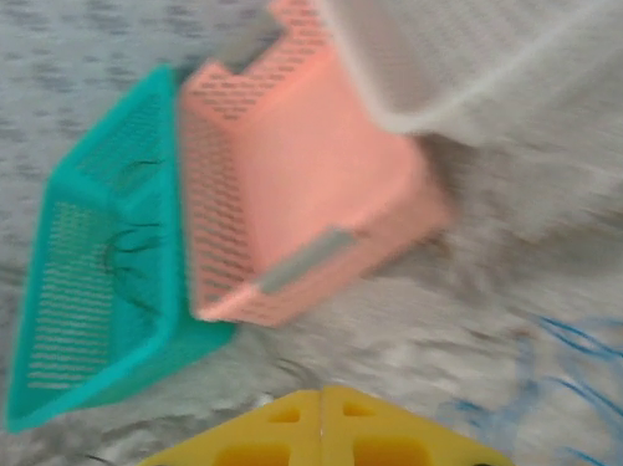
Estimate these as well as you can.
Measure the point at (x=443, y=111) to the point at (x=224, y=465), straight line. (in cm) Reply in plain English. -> From the point at (x=443, y=111) to the point at (x=224, y=465) it is 24.4 cm.
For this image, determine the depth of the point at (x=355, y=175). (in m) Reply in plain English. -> The estimated depth of the point at (x=355, y=175) from the camera is 0.439 m.
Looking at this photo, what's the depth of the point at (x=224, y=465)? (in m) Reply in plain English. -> The camera sees the point at (x=224, y=465) at a depth of 0.070 m.
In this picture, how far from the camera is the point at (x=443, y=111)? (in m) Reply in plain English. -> In camera coordinates, the point at (x=443, y=111) has a depth of 0.274 m.
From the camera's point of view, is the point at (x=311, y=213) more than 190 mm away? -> yep
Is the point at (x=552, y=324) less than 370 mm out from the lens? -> yep
